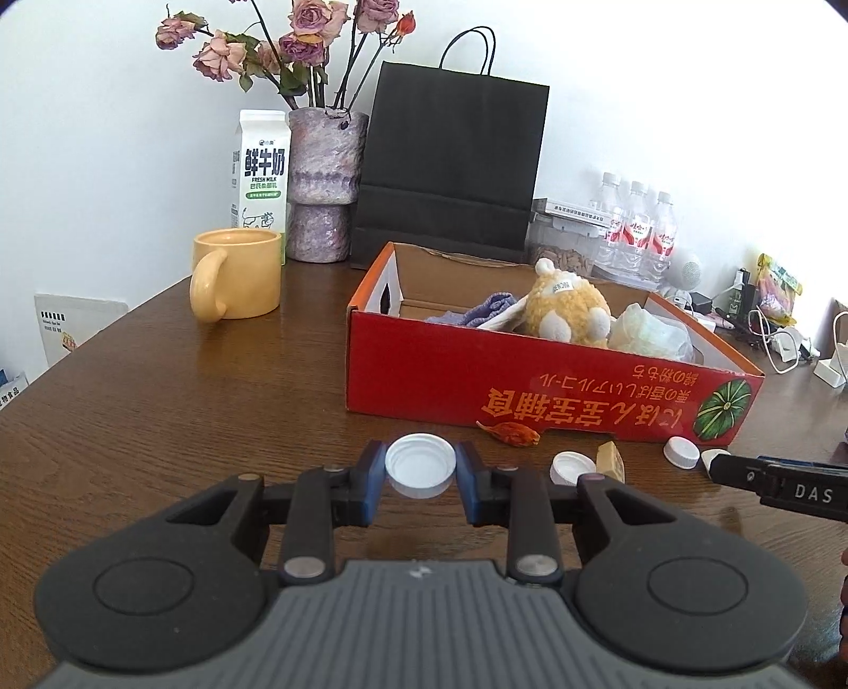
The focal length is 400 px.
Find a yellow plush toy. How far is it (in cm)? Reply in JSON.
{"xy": [565, 308], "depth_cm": 22.0}
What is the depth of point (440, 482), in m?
0.131
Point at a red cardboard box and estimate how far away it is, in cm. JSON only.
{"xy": [530, 382], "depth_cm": 23.3}
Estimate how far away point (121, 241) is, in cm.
65.8
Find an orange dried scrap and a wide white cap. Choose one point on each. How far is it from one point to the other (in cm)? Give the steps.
Orange dried scrap: pixel (512, 433), depth ≈ 23.9 cm
Wide white cap: pixel (420, 465), depth ≈ 13.7 cm
Difference in the image plane ≈ 5.8 cm
Depth difference = 23.9 - 13.7 = 10.2 cm
Distance = √(difference in the image plane² + depth difference²) = √(5.8² + 10.2²) = 11.7 cm
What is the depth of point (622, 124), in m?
0.569
